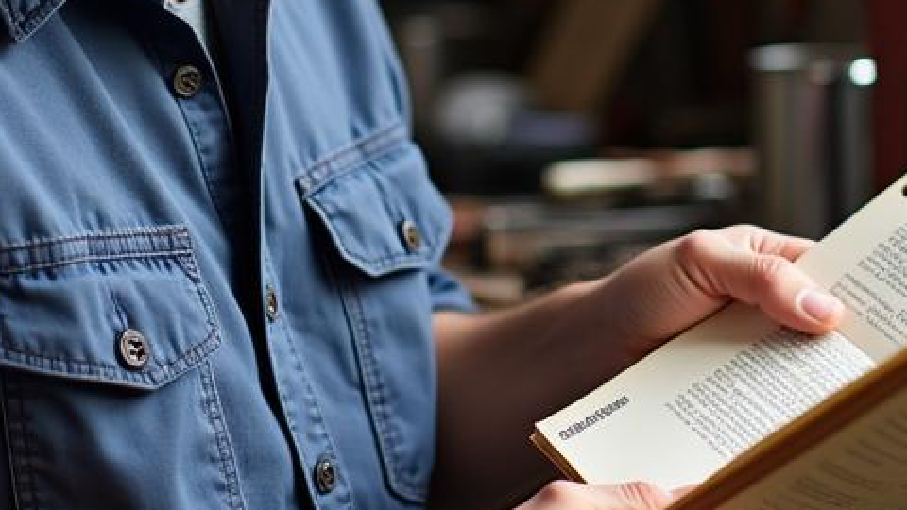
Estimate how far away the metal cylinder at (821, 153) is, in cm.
245.7
